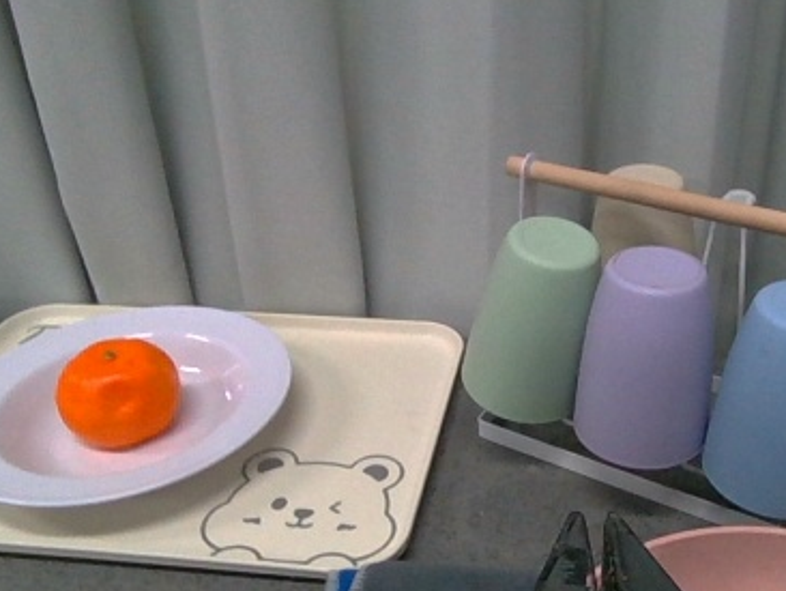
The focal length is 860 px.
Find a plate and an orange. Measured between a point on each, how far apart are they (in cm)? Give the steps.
Plate: pixel (7, 450), depth ≈ 53.8 cm
Orange: pixel (121, 387), depth ≈ 54.4 cm
Difference across the image ≈ 8.0 cm
Depth difference = 54.4 − 53.8 = 0.6 cm
Distance = √(difference across the image² + depth difference²) = √(8.0² + 0.6²) = 8.0 cm
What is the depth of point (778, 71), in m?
0.618
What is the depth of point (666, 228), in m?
0.543
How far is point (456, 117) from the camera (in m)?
0.608
